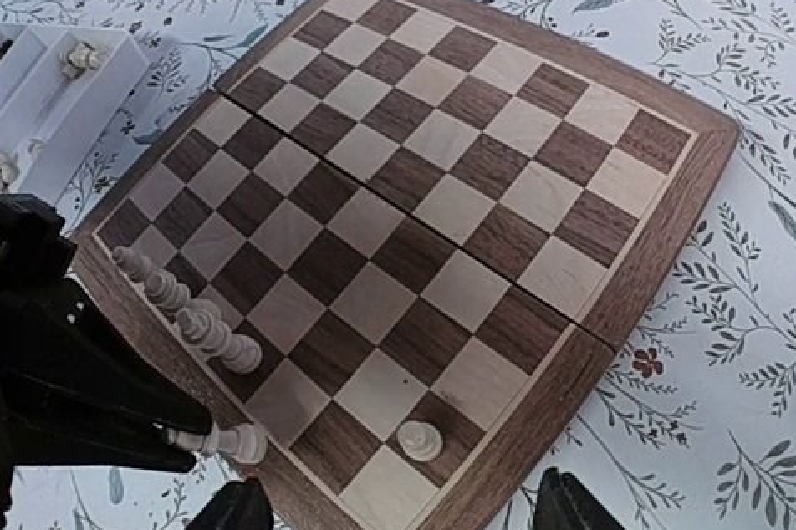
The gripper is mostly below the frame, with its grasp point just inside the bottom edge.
For the board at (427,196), what's the left/right correction for the gripper? [inches] Reply in plain English.
Compared with the fingertips, the board sits off to the side by 0.7 inches right.
How much farther forward along the gripper's pointing direction is the board than the fingertips? [inches] Reply in plain English.
Projected onto the approach axis, the distance from the fingertips to the board comes to 7.5 inches.
